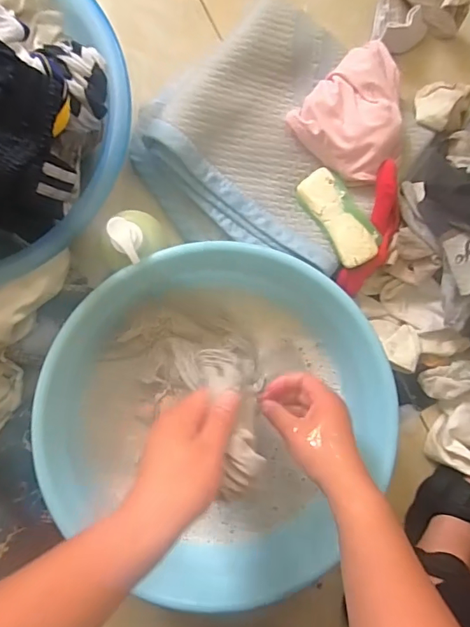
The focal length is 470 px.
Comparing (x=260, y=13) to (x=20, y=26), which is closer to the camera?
(x=20, y=26)

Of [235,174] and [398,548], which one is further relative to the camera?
[235,174]

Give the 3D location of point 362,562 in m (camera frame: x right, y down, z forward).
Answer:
(0.092, 0.180, 0.338)

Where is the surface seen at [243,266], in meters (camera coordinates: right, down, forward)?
(0.009, -0.049, 0.482)

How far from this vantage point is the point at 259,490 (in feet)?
1.725

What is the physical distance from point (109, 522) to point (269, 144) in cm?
45.0

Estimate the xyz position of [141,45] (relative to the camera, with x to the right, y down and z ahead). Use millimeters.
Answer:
(-123, -351, 613)

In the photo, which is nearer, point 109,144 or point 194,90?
point 109,144

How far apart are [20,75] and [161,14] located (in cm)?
31.9

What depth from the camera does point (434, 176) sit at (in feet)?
1.780

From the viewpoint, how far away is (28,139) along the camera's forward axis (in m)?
0.374

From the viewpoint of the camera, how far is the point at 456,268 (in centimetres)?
51.7

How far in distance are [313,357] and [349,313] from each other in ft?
0.322

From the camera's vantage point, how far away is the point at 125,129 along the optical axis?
473mm

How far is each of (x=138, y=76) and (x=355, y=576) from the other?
0.611 metres

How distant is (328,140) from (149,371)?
12.92 inches

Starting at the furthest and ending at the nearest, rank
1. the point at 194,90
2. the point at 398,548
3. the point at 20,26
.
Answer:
the point at 194,90 → the point at 20,26 → the point at 398,548

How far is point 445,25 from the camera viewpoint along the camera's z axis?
24.73 inches

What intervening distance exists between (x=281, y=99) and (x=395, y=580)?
20.10 inches

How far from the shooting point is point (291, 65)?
1.848ft

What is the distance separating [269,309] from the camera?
53.9cm

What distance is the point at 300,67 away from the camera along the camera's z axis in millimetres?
566

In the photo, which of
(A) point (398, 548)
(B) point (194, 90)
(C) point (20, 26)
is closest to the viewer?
(A) point (398, 548)
